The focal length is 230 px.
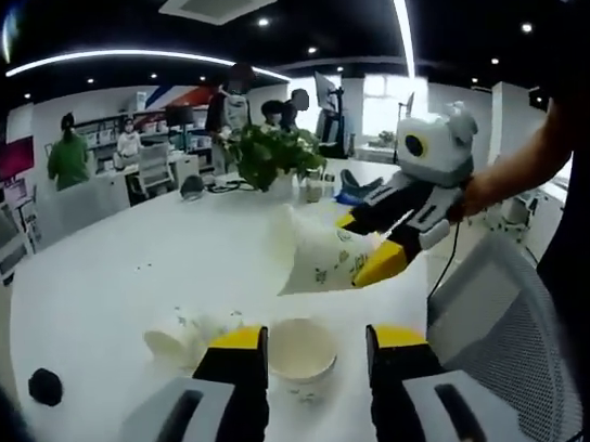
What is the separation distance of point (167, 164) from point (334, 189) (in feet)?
8.737

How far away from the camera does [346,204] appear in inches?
33.50

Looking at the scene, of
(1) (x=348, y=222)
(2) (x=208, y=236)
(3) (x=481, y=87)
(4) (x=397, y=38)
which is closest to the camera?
(1) (x=348, y=222)

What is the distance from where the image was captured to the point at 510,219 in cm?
233.0

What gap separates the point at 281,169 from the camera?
84.5 centimetres

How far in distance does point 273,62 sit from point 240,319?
6018 mm

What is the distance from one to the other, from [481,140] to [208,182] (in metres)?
5.673

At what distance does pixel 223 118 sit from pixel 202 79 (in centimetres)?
507.8

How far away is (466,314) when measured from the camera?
0.259 meters

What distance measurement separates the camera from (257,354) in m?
0.081

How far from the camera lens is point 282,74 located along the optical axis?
540.3 centimetres

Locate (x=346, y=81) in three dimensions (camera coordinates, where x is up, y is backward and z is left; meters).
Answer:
(3.648, -5.096, -1.269)

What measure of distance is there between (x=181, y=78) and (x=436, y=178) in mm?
6563

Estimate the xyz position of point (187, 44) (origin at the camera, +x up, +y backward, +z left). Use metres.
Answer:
(3.286, -3.021, 2.147)

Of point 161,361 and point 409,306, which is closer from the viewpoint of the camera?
point 161,361

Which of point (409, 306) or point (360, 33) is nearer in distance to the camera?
point (409, 306)

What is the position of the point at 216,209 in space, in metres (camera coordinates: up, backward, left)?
(0.042, -0.826, 0.295)

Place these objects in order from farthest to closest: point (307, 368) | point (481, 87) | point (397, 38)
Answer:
point (481, 87) → point (397, 38) → point (307, 368)

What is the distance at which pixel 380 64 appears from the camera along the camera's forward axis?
4277 mm

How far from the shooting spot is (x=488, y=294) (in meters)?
0.232

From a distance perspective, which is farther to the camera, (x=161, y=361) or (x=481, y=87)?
(x=481, y=87)

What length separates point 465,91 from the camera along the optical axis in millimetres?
3650
